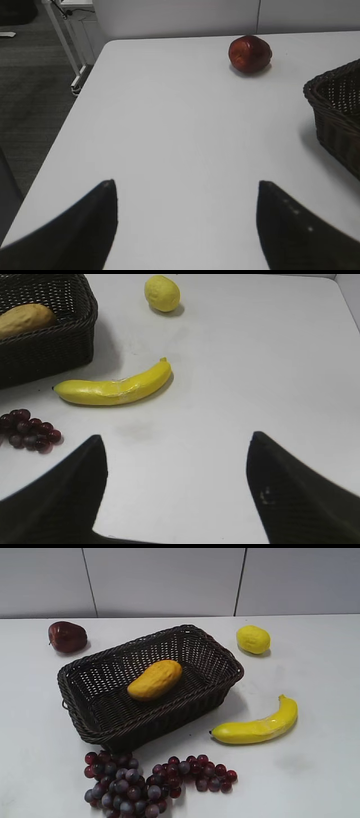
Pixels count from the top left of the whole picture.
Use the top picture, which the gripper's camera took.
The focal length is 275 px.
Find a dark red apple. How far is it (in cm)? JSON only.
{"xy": [249, 54], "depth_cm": 53.2}
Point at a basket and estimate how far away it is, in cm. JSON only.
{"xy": [337, 112], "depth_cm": 35.4}
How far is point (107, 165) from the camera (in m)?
0.445
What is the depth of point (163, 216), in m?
0.378
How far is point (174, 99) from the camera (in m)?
0.540
